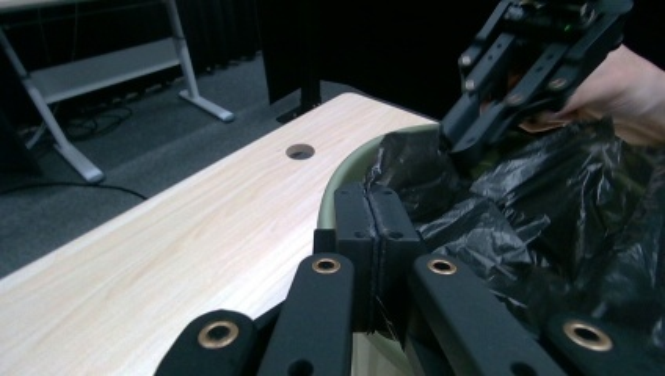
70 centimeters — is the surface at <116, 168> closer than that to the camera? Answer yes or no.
No.
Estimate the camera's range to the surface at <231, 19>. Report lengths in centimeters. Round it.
The surface at <231, 19> sits about 239 centimeters away.
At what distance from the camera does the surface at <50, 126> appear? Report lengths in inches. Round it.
Its depth is about 63 inches.
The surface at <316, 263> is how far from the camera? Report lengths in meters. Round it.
Roughly 0.07 meters.
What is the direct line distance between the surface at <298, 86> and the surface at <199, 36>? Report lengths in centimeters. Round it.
approx 101 centimeters
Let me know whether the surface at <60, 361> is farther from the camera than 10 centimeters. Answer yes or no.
Yes.
